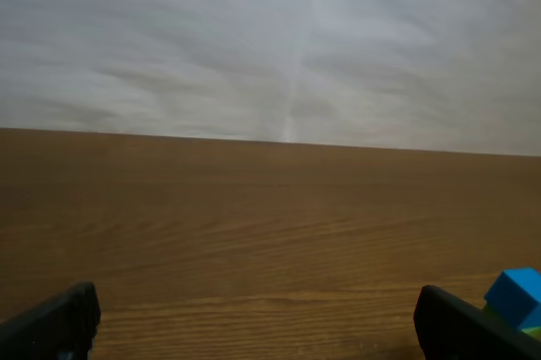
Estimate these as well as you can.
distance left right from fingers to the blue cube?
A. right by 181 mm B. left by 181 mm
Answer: A
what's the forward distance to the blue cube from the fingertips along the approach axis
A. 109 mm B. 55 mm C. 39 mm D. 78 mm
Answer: A
